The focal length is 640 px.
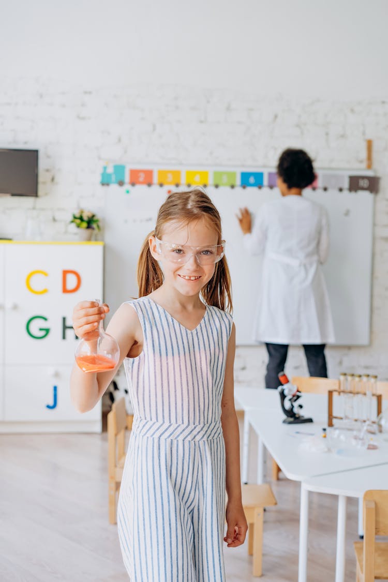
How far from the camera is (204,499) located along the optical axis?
1337mm

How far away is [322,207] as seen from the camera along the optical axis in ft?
13.9

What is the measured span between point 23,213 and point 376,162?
8.91 ft

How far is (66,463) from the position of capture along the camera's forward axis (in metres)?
3.81

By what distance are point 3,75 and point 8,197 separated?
35.1 inches

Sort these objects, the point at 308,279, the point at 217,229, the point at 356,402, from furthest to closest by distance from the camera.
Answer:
the point at 308,279, the point at 356,402, the point at 217,229

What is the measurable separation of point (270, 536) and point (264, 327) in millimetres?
1752

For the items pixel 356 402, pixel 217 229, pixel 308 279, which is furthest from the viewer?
pixel 308 279

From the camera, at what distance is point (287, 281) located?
4316 mm

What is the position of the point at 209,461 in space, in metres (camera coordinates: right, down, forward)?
(0.03, 0.36, 1.34)

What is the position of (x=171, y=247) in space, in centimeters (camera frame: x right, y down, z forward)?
(-5, -9, 137)

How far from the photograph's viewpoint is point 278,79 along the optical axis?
4898 mm

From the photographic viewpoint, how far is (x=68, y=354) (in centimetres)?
437

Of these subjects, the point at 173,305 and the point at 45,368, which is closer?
the point at 173,305

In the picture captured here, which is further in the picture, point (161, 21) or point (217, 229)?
point (161, 21)

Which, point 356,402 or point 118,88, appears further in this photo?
point 118,88

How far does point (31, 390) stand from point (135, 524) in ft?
10.6

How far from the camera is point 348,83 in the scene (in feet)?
16.3

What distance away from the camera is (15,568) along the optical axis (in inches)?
99.3

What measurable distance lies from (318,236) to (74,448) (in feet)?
6.94

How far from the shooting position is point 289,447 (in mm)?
2248

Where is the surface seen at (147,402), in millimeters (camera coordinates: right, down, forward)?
(-99, 236, 1358)

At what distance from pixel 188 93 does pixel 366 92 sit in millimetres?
1381
